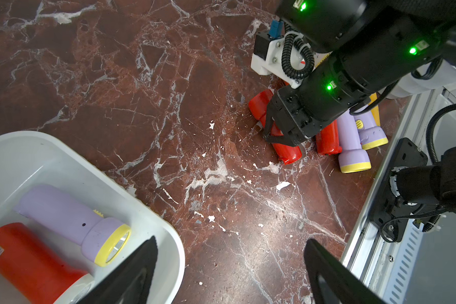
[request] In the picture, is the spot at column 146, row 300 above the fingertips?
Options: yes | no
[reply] no
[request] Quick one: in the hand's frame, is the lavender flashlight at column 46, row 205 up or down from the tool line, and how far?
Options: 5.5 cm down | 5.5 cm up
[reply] 5.5 cm down
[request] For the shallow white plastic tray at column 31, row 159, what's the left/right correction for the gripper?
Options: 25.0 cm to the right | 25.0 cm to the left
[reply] 25.0 cm to the left
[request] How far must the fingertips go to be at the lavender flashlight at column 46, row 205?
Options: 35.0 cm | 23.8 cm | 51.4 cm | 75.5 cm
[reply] 23.8 cm
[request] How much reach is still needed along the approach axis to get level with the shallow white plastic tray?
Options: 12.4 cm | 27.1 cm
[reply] 12.4 cm
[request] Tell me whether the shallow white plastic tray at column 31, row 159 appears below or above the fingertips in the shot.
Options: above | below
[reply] above
